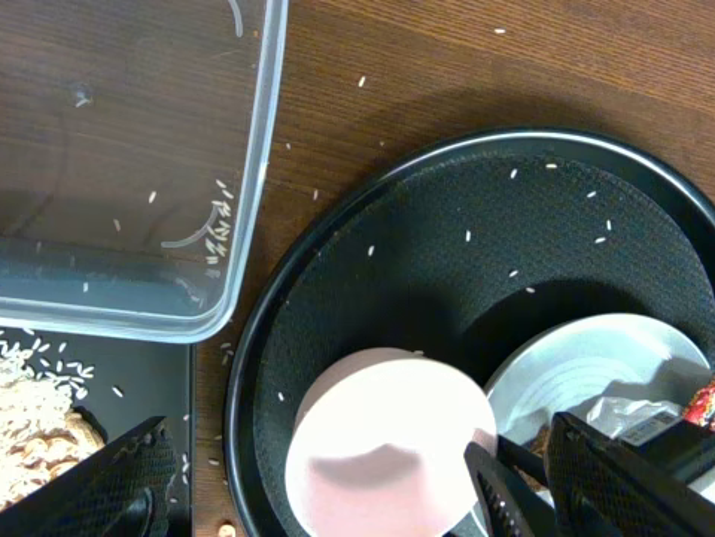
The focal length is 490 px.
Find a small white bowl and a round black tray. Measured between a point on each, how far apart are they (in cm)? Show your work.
Small white bowl: at (395, 410), depth ≈ 27.6 cm
Round black tray: at (458, 258), depth ≈ 29.8 cm
Difference in the image plane ≈ 9.6 cm
Depth difference = 29.8 - 27.6 = 2.2 cm
Distance = sqrt(difference in the image plane^2 + depth difference^2) = sqrt(9.6^2 + 2.2^2) = 9.8 cm
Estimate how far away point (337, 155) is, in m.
0.279
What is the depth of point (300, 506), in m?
0.258
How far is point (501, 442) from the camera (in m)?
0.276
